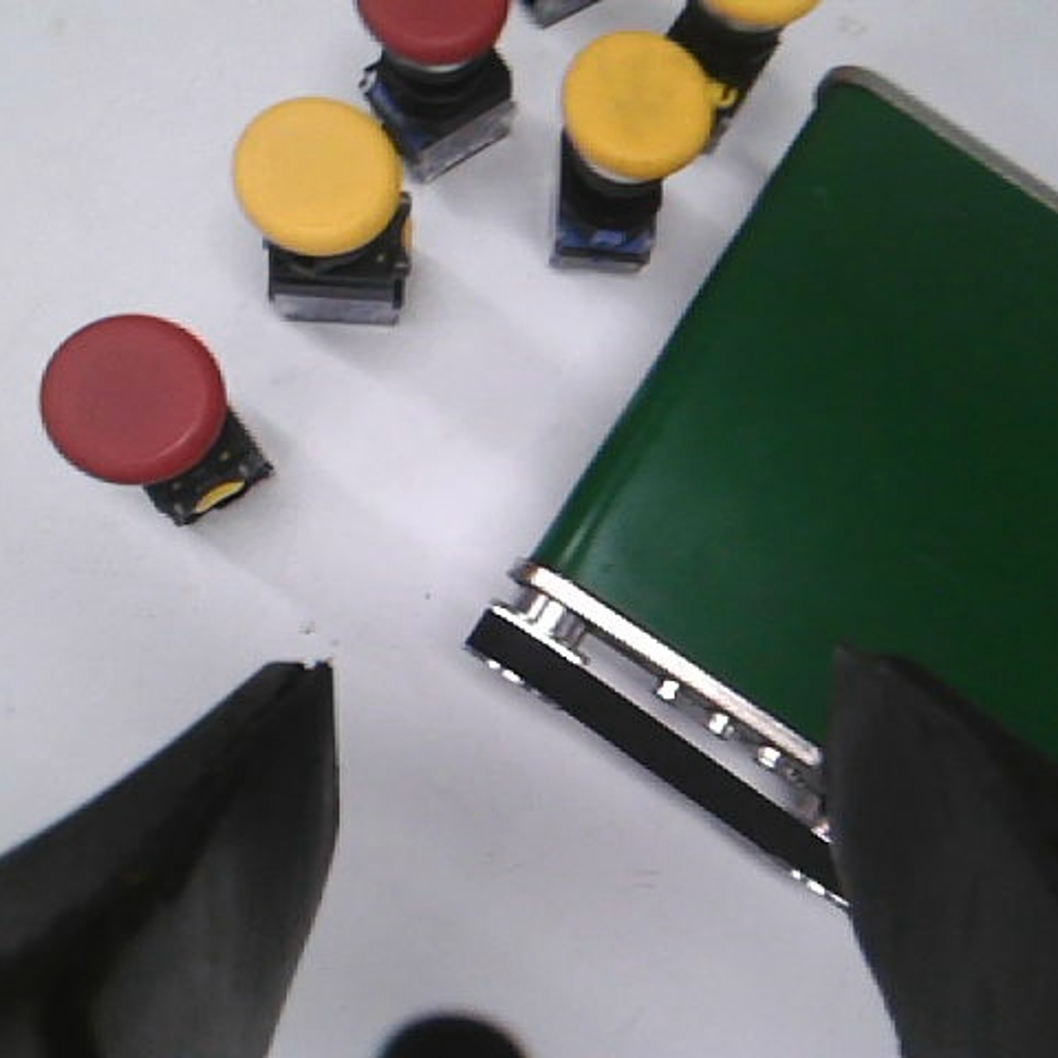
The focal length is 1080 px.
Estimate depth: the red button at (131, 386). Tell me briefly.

Around 23.8 centimetres.

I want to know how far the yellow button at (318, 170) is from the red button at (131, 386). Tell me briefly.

Roughly 6.5 centimetres.

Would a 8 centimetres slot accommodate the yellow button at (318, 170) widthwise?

Yes.

